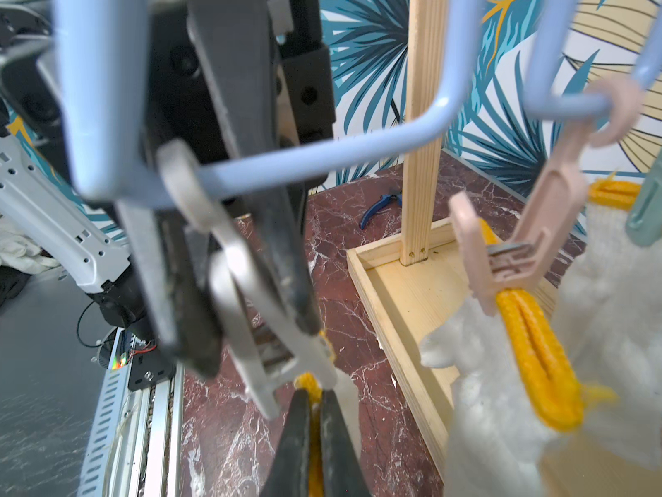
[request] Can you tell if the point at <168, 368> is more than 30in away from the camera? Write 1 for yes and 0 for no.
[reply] 0
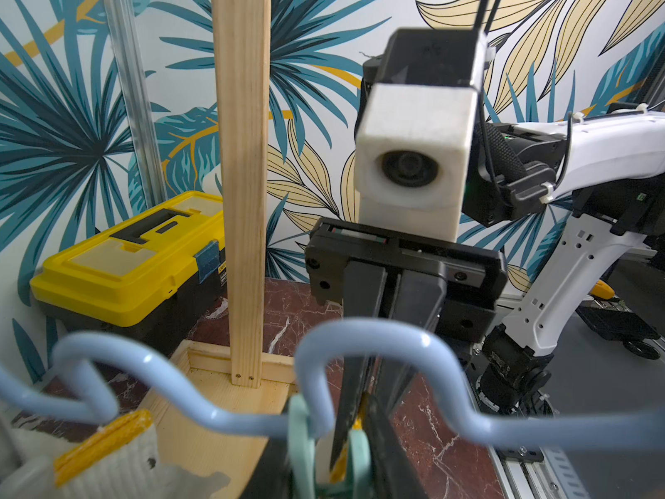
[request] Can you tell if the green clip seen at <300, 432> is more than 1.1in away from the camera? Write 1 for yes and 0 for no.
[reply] 1
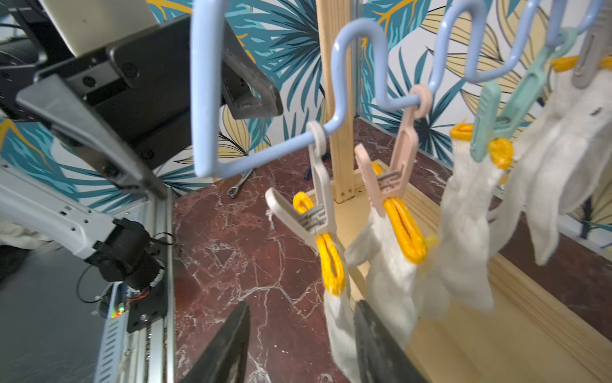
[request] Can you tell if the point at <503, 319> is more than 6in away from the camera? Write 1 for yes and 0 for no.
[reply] 1
